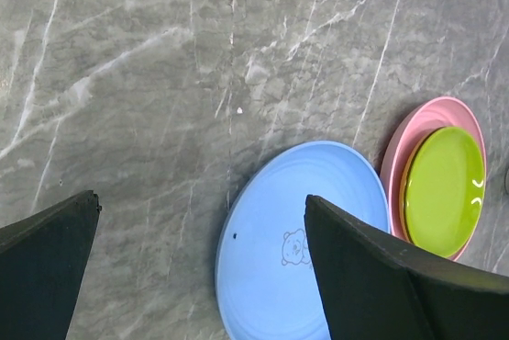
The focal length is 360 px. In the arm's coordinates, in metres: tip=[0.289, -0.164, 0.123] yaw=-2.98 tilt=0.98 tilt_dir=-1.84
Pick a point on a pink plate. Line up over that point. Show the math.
Pink plate: pixel (446, 110)
Going straight down, the gripper lands at: (121, 180)
Offset right in the picture ≈ 0.366 m
Offset up in the picture ≈ 0.068 m
Picture right, in the arm's axes = (cos(yaw), sin(yaw)) = (cos(-2.98), sin(-2.98)) = (-0.987, -0.161)
Picture up, in the arm's axes = (-sin(yaw), cos(yaw)) = (0.161, -0.987)
Move = offset right × picture right + offset up × picture up = 0.366 × (-0.987, -0.161) + 0.068 × (0.161, -0.987) = (-0.350, -0.126) m
Target = tip + move = (0.289, -0.164) + (-0.350, -0.126) = (-0.061, -0.290) m
Distance to move = √((-0.350)² + (-0.126)²) = 0.372 m
Lined up to begin with (within 0.02 m)? 0.372 ≥ 0.02, so no
